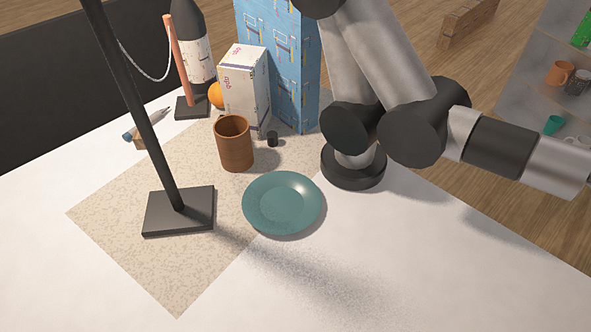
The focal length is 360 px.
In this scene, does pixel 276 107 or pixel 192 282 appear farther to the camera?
pixel 276 107

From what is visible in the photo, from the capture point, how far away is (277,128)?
80.8cm

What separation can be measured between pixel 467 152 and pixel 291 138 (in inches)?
15.39

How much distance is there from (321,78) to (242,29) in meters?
1.443

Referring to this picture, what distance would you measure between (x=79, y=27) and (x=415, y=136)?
0.889 meters

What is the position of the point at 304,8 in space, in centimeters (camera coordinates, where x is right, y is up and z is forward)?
(1.3, 22.1, 49.9)

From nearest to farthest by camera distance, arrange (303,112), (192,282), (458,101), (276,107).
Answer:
(458,101) < (192,282) < (303,112) < (276,107)

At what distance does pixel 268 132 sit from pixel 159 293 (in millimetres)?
371

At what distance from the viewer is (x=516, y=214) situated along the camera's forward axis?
4.814 ft

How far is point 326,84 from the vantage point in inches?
82.93

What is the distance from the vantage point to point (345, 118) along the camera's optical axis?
0.576 metres

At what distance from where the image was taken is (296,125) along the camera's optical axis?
0.782m

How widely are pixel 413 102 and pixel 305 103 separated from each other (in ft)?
0.932

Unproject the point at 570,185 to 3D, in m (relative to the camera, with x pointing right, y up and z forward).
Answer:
(0.326, -0.023, 0.421)

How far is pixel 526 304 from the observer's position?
53.3cm

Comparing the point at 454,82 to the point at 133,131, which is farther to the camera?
the point at 133,131

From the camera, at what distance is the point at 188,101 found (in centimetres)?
83.4

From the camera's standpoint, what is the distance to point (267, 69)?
29.18 inches

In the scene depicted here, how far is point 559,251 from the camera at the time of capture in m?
1.351

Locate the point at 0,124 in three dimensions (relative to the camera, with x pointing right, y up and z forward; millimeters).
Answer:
(-743, 104, 896)

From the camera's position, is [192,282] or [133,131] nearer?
[192,282]

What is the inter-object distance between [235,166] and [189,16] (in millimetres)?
338

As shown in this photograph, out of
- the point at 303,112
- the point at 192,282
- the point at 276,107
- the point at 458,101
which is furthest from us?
the point at 276,107
